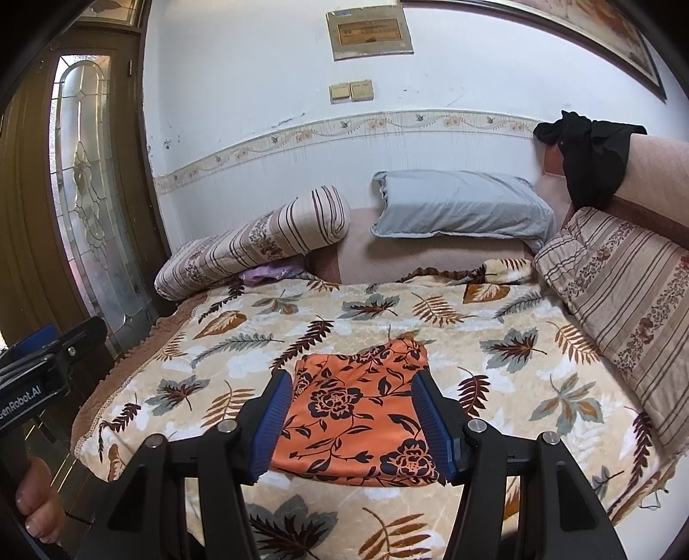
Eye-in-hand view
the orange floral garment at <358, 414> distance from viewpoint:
0.353 m
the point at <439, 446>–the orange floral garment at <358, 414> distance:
0.295 m
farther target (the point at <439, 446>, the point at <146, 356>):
the point at <146, 356>
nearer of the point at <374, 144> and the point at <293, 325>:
the point at <293, 325>
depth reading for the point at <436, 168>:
0.916 m
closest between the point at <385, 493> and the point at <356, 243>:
the point at <385, 493>
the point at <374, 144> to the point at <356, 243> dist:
0.448 m
